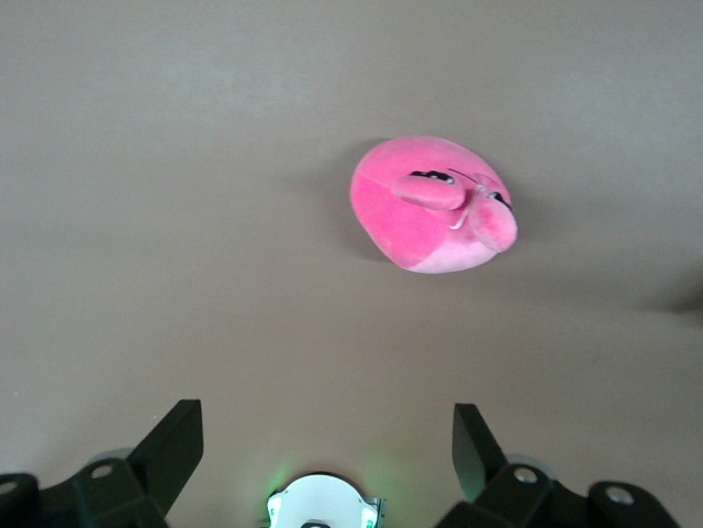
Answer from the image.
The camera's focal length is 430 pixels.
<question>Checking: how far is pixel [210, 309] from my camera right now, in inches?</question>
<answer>24.2 inches.</answer>
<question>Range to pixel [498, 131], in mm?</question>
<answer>512 millimetres.</answer>
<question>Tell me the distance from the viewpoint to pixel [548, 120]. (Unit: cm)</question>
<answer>50.3 centimetres.</answer>
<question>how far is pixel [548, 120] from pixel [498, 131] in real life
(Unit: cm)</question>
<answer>5.9 centimetres.</answer>
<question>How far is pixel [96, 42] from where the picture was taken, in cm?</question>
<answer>51.6 centimetres.</answer>
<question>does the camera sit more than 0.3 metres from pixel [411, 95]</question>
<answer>Yes.</answer>
